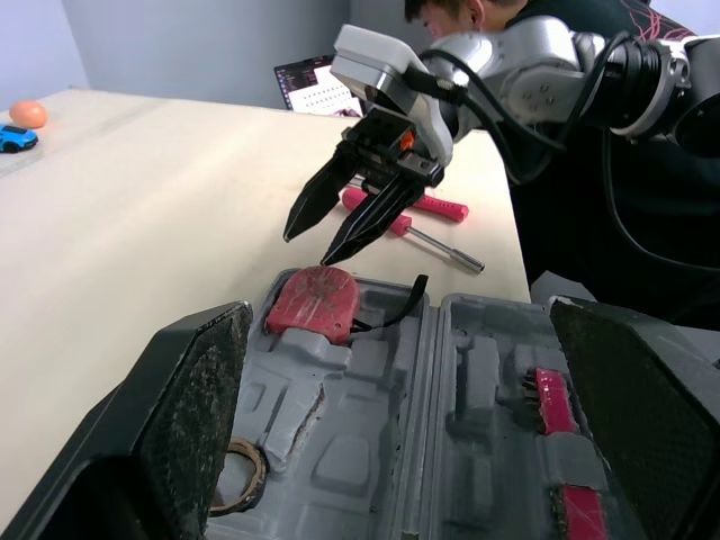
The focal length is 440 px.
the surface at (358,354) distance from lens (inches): 11.7
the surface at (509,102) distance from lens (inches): 11.3
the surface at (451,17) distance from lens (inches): 26.7
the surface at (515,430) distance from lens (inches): 9.7
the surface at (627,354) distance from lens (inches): 2.9
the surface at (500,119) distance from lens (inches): 10.7
